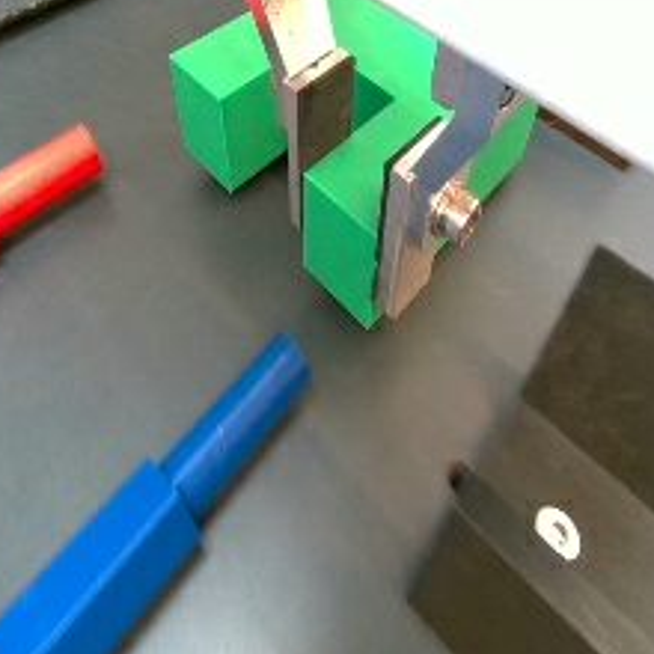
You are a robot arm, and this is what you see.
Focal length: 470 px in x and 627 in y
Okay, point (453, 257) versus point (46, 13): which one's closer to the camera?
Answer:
point (453, 257)
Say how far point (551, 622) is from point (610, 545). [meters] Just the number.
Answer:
0.06
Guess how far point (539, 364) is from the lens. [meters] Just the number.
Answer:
0.14
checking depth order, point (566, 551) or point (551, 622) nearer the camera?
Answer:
point (551, 622)
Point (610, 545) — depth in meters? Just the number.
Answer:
0.12
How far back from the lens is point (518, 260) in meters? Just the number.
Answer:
0.18
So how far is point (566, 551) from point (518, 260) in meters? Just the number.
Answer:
0.09
